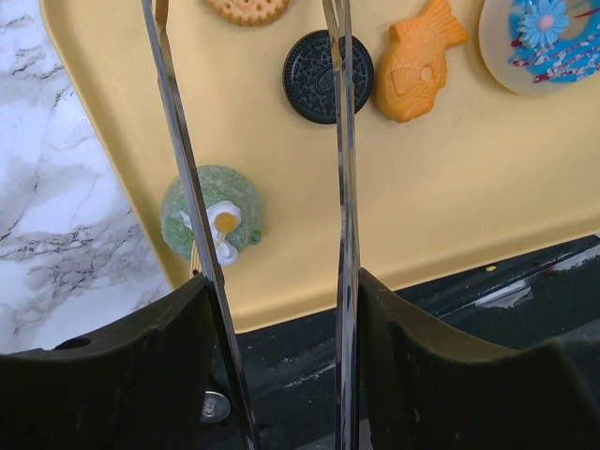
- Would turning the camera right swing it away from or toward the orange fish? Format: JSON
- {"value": "toward"}
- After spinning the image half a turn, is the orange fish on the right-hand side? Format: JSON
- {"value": "no"}
